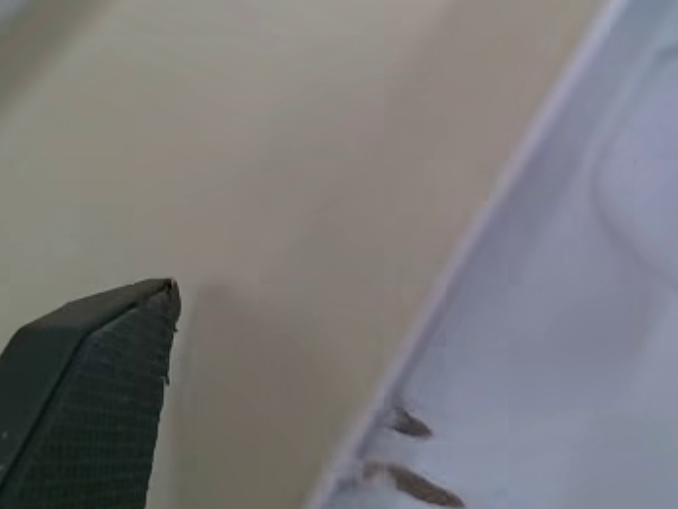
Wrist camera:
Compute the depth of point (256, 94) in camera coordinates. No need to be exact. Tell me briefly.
Point (256, 94) lies at roughly 11 centimeters from the camera.

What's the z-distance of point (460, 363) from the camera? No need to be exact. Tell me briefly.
In camera coordinates, point (460, 363) has a depth of 11 centimeters.

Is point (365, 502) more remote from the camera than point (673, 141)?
nope

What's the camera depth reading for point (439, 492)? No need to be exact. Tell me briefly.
The z-distance from the camera to point (439, 492) is 10 centimeters.

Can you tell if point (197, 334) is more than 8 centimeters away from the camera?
yep

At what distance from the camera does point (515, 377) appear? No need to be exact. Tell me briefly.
In camera coordinates, point (515, 377) has a depth of 11 centimeters.

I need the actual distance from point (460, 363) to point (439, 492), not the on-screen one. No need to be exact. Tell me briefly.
The distance of point (460, 363) from point (439, 492) is about 2 centimeters.

